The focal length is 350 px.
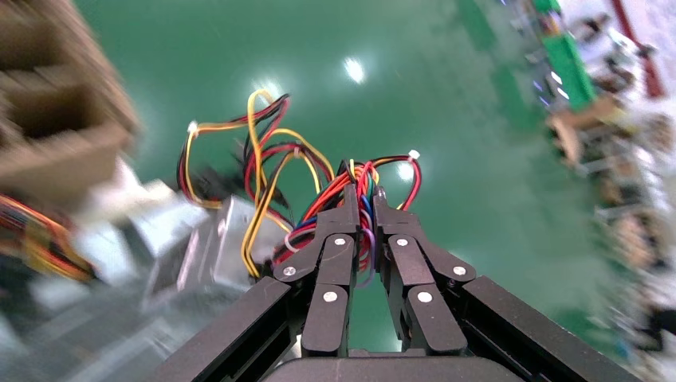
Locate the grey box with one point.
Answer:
(212, 255)

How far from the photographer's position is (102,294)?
0.385 m

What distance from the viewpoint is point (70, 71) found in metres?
0.442

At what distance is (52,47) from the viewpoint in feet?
1.463

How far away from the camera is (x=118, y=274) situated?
1.244 ft

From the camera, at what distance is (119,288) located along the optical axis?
0.397 meters

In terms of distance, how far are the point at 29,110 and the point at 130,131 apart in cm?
12.1

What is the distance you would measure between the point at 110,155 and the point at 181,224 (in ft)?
0.390

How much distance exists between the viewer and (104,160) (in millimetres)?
419

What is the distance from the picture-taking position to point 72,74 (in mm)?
435

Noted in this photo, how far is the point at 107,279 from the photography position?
0.375 meters

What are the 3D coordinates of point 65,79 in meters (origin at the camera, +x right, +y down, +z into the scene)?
(-0.333, -0.141, 0.418)

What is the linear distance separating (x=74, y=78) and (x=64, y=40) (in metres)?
0.049

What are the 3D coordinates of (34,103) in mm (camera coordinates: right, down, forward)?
(-364, -109, 410)

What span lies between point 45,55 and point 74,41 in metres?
0.076
